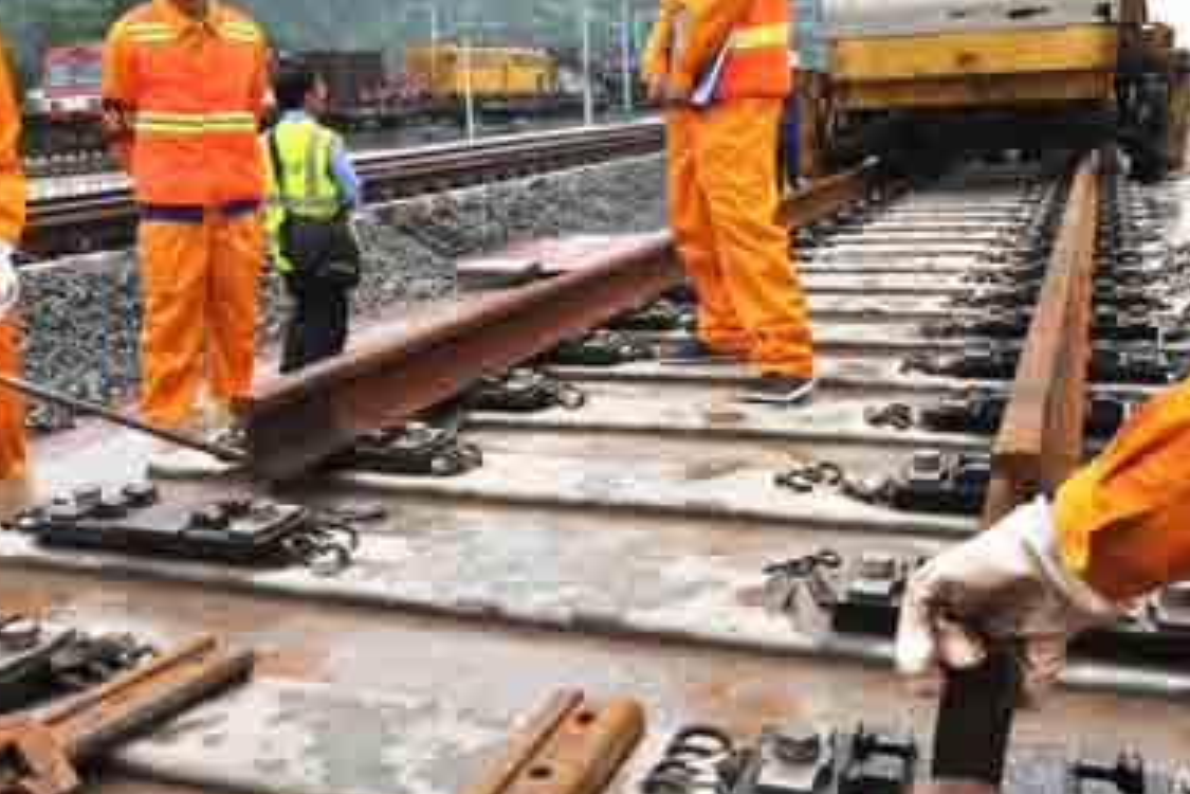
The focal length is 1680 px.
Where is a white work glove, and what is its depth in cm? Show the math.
Position in the image: (998, 598)
Opposite edges: (899, 636), (1074, 573)
Span in the image = sqrt((1074 - 899)^2 + (636 - 573)^2) = 186 px
True span ≈ 16.4 cm
Distance = focal length * true span / span in the image = 1680 * 16.4 / 186 = 148.1 cm
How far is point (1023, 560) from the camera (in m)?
1.461
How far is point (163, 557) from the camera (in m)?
2.861
